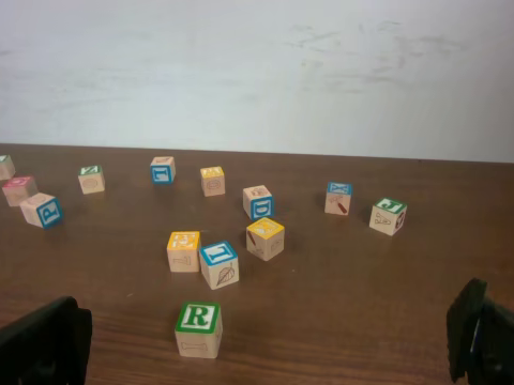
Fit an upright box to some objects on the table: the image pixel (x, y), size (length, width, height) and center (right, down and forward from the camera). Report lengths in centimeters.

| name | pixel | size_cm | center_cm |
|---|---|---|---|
| wooden letter block | [198, 330] | [3.4, 2.7, 3.2] | [-4.4, 11.2, 27.6] |
| wooden letter block | [220, 268] | [3.3, 2.8, 3.2] | [-3.8, 7.4, 34.3] |

